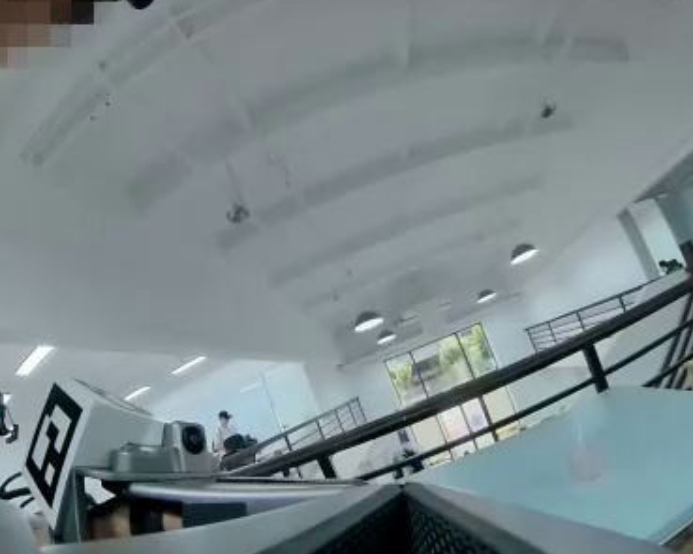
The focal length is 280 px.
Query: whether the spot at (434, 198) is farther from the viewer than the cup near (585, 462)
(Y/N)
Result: Y
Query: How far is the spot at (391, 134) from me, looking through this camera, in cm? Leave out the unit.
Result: 329.3
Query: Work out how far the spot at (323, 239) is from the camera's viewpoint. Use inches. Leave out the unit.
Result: 181.1
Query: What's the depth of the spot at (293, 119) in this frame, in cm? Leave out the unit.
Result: 277.7
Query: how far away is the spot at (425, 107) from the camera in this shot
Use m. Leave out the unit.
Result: 3.052
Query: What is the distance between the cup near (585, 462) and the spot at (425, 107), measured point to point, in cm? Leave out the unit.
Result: 355.2
